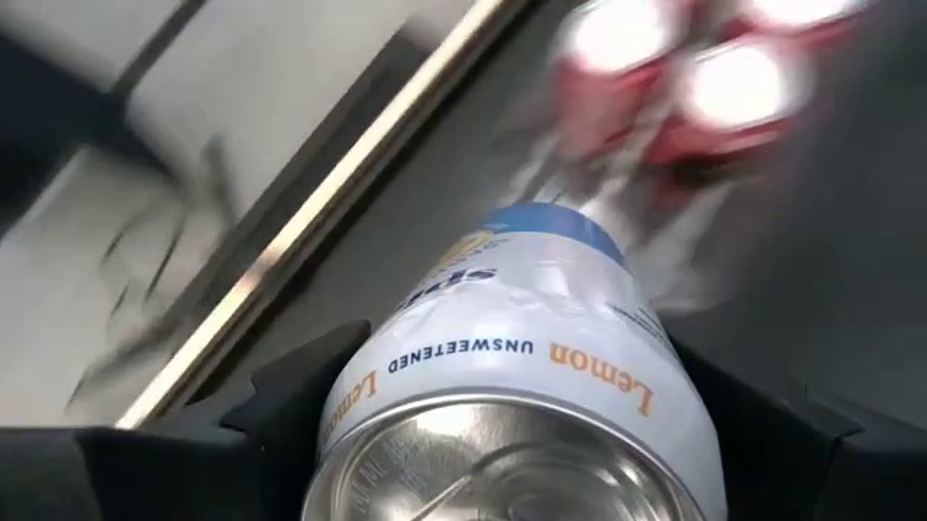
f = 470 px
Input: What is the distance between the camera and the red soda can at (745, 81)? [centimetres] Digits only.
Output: 26.1
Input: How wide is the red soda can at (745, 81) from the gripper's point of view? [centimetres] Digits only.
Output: 6.8
